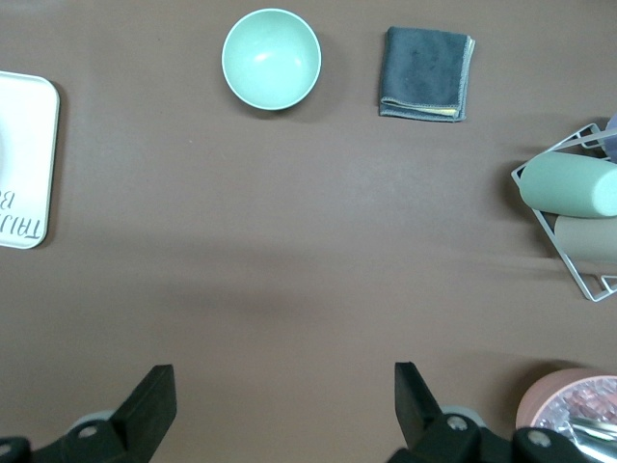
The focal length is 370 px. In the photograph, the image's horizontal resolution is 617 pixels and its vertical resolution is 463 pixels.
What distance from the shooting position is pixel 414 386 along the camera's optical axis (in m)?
0.126

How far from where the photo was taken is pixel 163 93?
22.19 inches

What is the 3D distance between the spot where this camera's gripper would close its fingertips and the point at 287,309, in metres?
0.414

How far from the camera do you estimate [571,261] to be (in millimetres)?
541

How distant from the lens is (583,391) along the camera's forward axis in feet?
1.612

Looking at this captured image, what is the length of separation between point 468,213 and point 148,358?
54.2 centimetres

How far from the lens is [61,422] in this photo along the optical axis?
1.982 ft

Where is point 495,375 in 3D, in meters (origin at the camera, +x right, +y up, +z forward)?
(0.280, -0.217, 0.563)

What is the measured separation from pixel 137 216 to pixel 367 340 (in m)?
0.404

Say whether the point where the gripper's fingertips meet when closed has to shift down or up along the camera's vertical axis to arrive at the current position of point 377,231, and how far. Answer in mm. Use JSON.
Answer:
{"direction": "up", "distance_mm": 61}

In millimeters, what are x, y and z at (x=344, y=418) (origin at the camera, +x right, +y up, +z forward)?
(53, -289, 579)

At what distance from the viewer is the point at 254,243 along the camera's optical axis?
22.45 inches

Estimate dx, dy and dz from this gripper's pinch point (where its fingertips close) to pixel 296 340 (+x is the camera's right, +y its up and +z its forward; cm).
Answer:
(-1.1, -10.5, 41.2)

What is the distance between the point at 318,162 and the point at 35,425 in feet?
2.061

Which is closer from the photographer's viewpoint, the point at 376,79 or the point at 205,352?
the point at 376,79

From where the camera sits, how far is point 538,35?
1.737 ft

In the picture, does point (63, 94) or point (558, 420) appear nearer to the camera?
point (558, 420)

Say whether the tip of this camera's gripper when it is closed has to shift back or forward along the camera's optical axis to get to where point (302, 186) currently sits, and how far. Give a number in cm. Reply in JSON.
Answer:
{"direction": "forward", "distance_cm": 39.7}

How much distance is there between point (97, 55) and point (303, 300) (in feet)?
1.604

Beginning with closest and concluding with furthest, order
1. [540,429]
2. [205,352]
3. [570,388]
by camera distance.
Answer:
[540,429] → [570,388] → [205,352]

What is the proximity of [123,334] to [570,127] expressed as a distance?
74.5 centimetres

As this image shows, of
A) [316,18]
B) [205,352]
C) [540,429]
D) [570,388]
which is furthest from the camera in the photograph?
[205,352]

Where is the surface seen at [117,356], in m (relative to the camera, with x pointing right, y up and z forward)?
(-0.310, -0.197, 0.592)

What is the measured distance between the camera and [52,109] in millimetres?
569

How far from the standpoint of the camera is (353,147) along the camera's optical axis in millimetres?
554

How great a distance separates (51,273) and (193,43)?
42.3 centimetres

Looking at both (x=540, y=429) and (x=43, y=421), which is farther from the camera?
(x=43, y=421)
